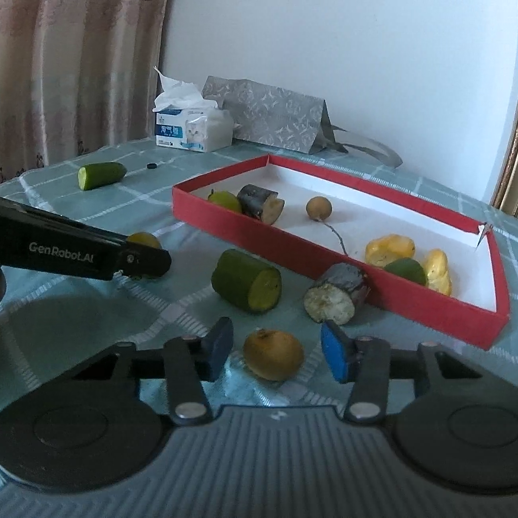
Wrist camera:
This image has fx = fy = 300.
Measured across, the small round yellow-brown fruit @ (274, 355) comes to 28 millimetres.
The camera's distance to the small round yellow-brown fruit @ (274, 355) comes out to 125 millimetres.
